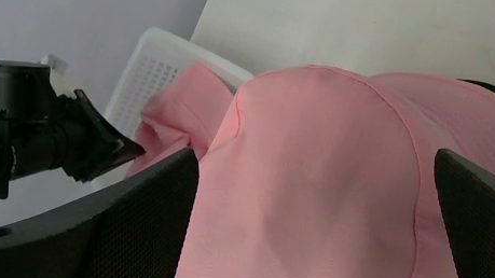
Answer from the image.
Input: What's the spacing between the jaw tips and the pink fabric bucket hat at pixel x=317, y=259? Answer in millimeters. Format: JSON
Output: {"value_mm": 66}
